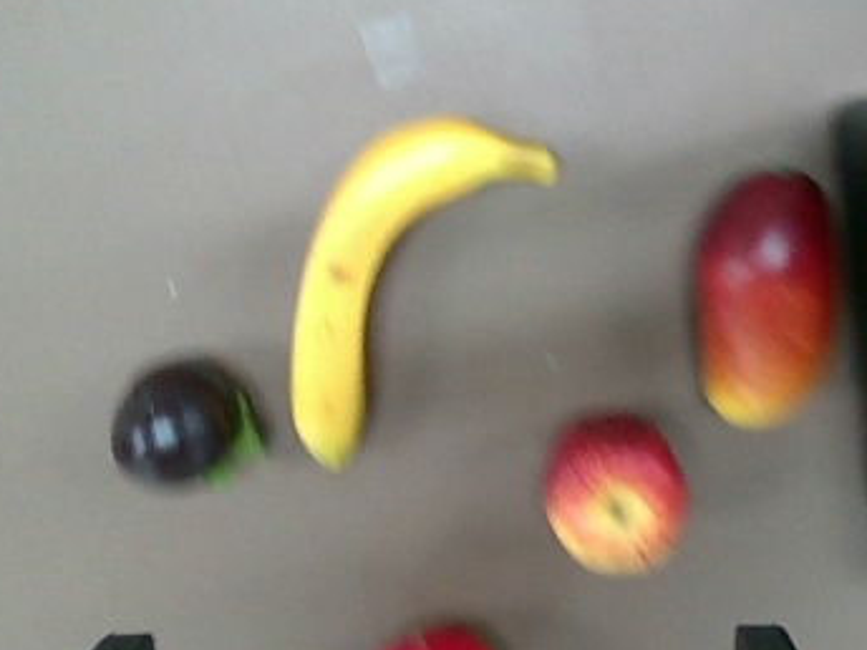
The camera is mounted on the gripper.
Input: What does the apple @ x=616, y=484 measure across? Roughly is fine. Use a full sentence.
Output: The span of the apple @ x=616, y=484 from edge to edge is 7 cm.
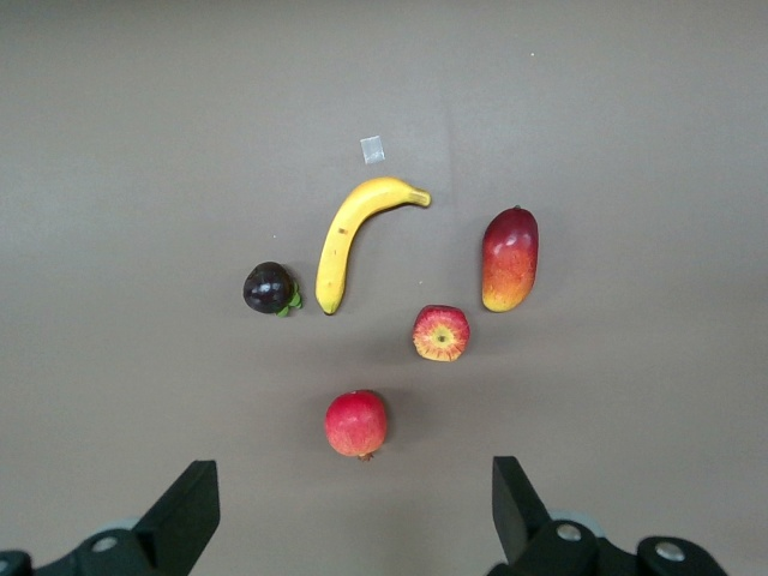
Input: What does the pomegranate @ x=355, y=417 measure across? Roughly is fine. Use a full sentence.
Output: The span of the pomegranate @ x=355, y=417 from edge to edge is 7 cm.
